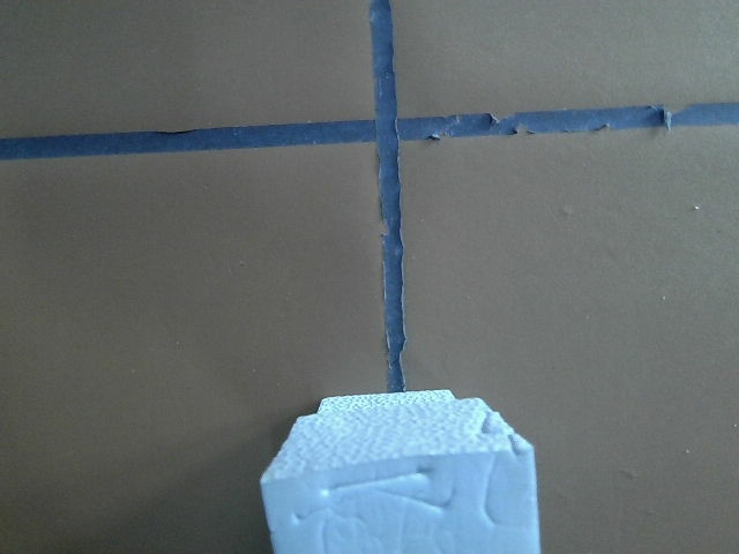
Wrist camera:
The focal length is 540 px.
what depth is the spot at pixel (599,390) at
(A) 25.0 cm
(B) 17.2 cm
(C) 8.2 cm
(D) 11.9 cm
A
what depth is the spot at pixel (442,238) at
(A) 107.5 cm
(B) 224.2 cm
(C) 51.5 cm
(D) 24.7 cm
D
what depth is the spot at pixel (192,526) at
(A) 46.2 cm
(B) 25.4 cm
B
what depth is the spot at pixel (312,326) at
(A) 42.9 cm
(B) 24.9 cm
B
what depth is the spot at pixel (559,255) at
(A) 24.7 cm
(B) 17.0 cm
A
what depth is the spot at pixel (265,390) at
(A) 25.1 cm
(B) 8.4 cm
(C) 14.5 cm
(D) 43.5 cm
A
